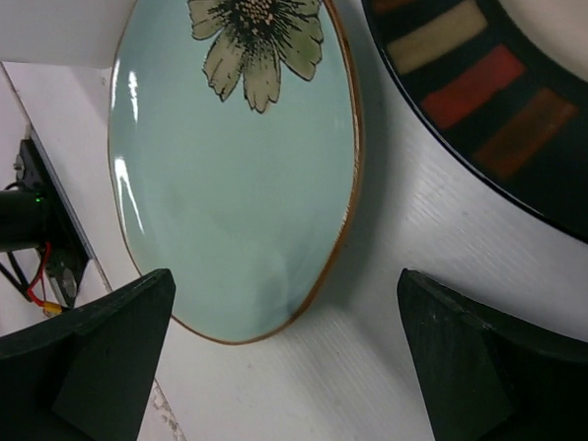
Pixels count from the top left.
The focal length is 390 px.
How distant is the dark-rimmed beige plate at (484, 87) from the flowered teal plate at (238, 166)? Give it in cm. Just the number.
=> 12.8
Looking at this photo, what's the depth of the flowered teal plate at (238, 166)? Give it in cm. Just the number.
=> 20.7
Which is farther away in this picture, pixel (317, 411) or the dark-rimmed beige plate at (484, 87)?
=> pixel (317, 411)
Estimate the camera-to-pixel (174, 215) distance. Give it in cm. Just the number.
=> 24.9
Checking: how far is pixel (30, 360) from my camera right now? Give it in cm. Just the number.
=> 6.6
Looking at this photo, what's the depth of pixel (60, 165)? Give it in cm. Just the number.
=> 37.9
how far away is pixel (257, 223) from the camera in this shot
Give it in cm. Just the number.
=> 20.3
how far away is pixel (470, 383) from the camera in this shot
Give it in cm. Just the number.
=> 9.0
